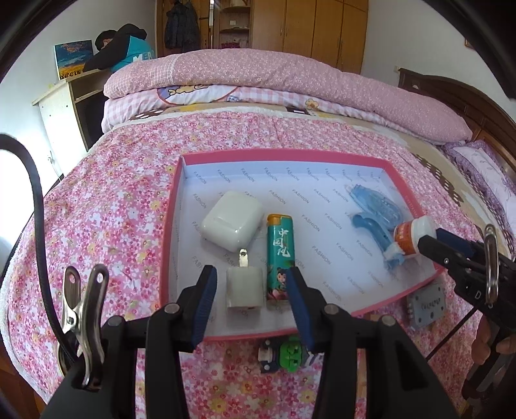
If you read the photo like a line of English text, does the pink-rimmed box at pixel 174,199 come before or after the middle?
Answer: before
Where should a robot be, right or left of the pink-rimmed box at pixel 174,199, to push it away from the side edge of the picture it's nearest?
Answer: left
